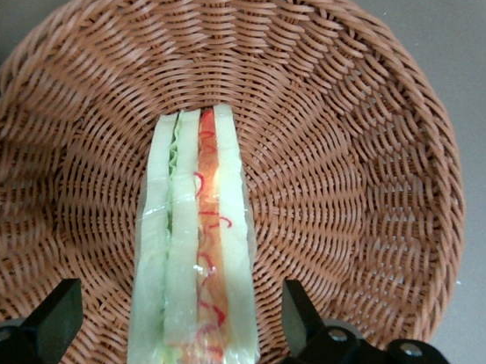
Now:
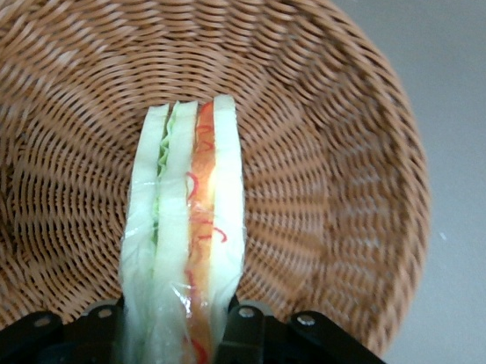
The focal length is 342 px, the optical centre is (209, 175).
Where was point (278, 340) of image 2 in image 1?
on the gripper
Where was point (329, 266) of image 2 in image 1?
[349, 293]
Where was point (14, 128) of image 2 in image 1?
[74, 112]
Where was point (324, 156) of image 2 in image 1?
[362, 189]
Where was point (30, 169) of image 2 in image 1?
[82, 153]
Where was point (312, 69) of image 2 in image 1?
[369, 106]
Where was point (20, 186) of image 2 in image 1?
[70, 169]
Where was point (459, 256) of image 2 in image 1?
[470, 304]
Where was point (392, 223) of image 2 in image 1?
[421, 265]
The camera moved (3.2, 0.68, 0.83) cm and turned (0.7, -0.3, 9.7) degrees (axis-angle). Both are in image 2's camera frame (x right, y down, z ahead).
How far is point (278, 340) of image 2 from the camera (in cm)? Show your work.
In image 1: it moves with the camera, so can't triangulate
Depth ~ 10.8 cm
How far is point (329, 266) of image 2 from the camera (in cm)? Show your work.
In image 1: (349, 293)
Lens distortion: small
With the camera's turn undone = (349, 293) rotated by (-0.7, 0.3, -9.7) degrees = (370, 272)
Disparity in x = 370 - 329 = 41 px
Pixels from centre = 370 - 209 = 161 px
Depth = (focal length * move right - pixels from centre * move ahead) / disparity = (342 * 3.2 - 161 * 0.83) / 41 = (1094.4 - 133.63) / 41 = 960.77 / 41 = 23.4 cm
